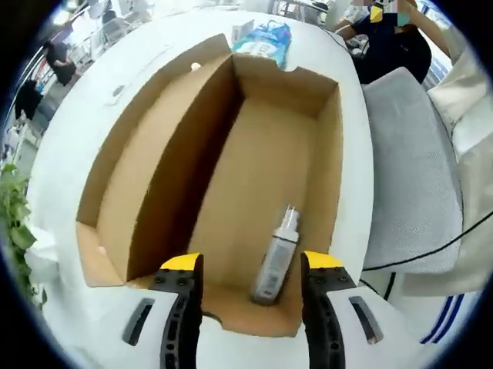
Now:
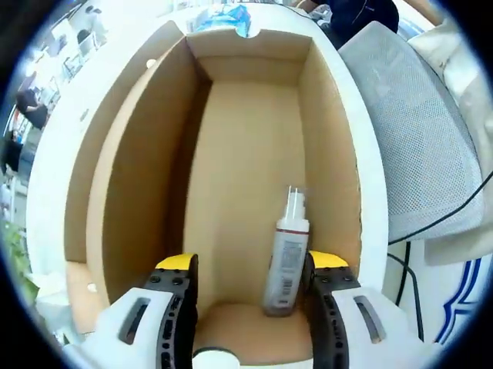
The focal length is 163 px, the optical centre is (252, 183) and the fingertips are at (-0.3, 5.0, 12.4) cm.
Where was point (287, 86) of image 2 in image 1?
[308, 116]
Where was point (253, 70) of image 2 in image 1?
[282, 97]
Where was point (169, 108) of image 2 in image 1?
[207, 116]
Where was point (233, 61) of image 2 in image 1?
[268, 83]
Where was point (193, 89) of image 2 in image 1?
[228, 101]
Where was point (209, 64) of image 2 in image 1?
[247, 83]
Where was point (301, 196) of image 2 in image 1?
[296, 213]
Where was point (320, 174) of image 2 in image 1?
[315, 199]
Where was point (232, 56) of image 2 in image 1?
[267, 80]
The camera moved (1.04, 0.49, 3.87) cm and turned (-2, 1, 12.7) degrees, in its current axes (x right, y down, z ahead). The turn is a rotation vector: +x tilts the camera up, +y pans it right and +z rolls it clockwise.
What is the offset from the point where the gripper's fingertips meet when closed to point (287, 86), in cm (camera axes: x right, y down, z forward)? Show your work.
Same point in image 1: (308, 116)
Lens distortion: too large to triangulate
Depth by eye ≈ 20.6 cm
Right of the camera ≈ 5.2 cm
Down from the camera ≈ -14.3 cm
From the fingertips = (right, down, depth) - fingertips = (5.2, -14.3, 20.6) - (-0.3, 5.0, 12.4) = (5.5, -19.3, 8.2) cm
Between the fingers? no
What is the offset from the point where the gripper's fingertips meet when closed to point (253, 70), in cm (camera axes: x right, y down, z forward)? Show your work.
Same point in image 1: (282, 97)
Lens distortion: too large to triangulate
Depth by eye ≈ 18.3 cm
Right of the camera ≈ 0.1 cm
Down from the camera ≈ -15.4 cm
From the fingertips = (right, down, depth) - fingertips = (0.1, -15.4, 18.3) - (-0.3, 5.0, 12.4) = (0.4, -20.4, 5.9) cm
Between the fingers? no
